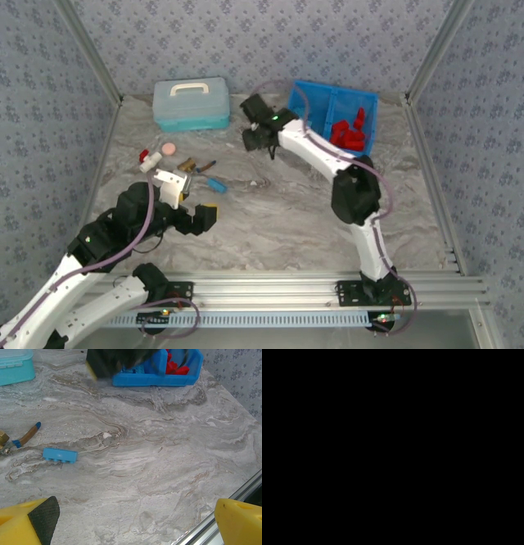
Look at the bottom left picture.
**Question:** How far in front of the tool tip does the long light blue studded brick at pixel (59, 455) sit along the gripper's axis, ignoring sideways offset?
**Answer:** 213 mm

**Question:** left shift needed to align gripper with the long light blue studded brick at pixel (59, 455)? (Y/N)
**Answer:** Y

